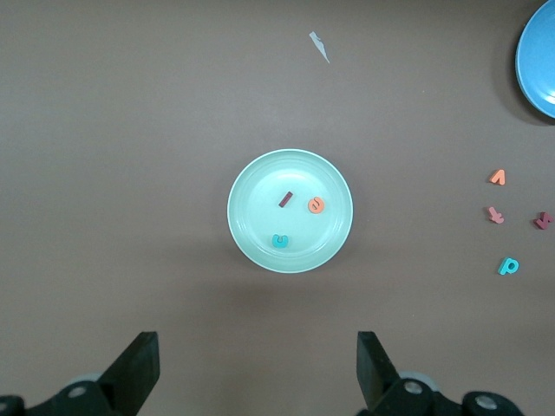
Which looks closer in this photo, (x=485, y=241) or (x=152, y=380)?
(x=152, y=380)

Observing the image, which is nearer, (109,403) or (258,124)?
(109,403)

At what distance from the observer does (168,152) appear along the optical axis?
54.3 centimetres

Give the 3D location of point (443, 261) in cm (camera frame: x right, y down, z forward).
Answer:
(27.8, 8.4, 56.8)

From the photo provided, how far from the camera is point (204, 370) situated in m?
0.585

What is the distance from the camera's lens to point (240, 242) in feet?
1.760

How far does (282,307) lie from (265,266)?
8.7 cm

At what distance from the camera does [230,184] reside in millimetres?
550

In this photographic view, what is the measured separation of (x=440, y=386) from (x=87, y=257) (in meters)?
0.655

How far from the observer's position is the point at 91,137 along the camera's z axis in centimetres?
53.9

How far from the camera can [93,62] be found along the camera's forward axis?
1.728 feet

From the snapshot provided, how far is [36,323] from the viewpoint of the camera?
0.572 m

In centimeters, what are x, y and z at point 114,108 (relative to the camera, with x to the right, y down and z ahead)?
(-26.5, -16.5, 53.5)

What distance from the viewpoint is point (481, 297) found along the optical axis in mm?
576

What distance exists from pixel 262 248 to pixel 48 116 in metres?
0.405

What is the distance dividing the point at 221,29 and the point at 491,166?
49.0 cm

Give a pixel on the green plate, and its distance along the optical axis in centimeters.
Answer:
(260, 186), 54.5 centimeters

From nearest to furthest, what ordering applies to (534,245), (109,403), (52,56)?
(109,403), (52,56), (534,245)
